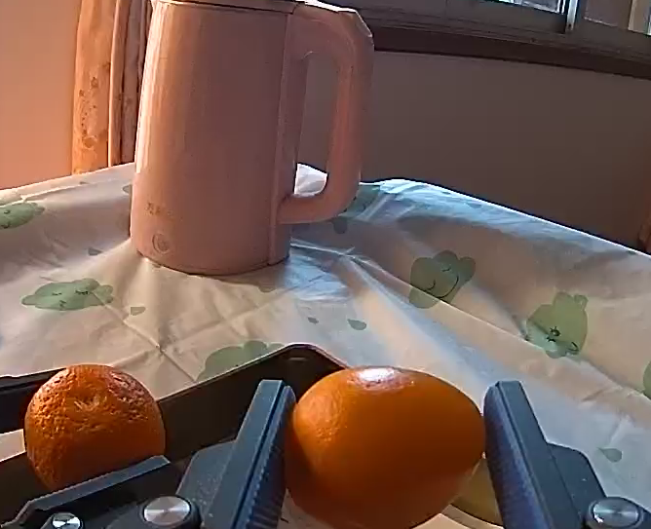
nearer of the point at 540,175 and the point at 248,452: the point at 248,452
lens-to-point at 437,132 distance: 1468 mm
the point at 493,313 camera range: 403 mm
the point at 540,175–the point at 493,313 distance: 1467 mm
